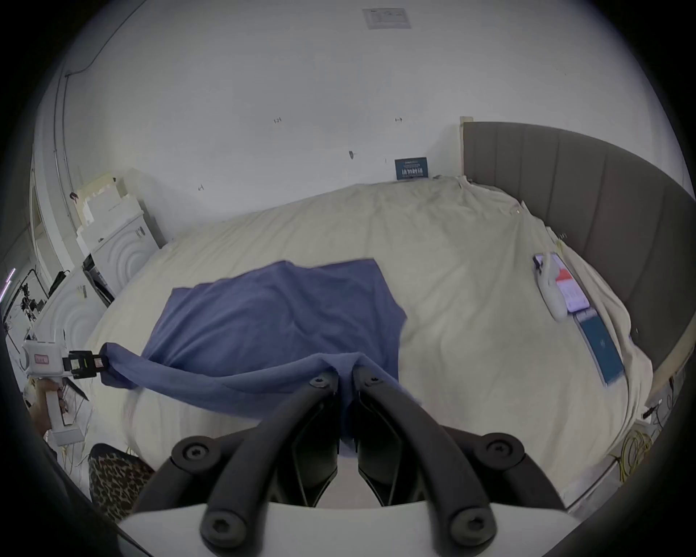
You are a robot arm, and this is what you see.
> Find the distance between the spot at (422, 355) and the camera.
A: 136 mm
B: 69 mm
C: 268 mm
C
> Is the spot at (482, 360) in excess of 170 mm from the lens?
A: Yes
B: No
A
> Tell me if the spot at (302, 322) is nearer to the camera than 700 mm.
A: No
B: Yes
B
